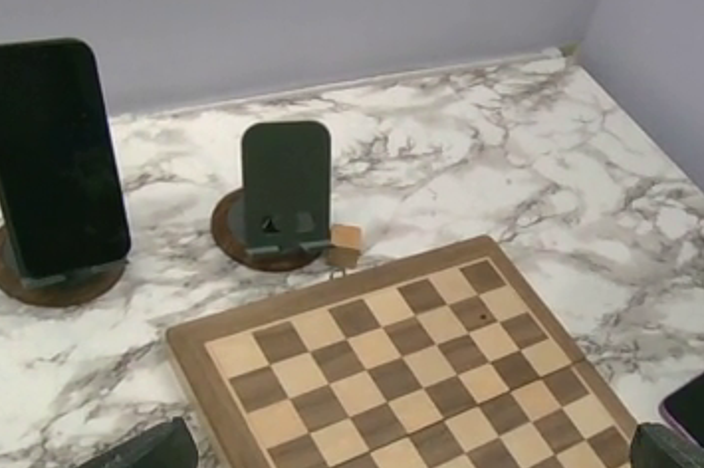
Taking x to grow rightward, would the offset dx = x_object - x_centre for the phone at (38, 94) be positive or negative?
A) negative
B) positive
Answer: A) negative
Which side edge, left or right, could the phone reach only after the longer sideways trip?
A) right
B) left
Answer: A) right
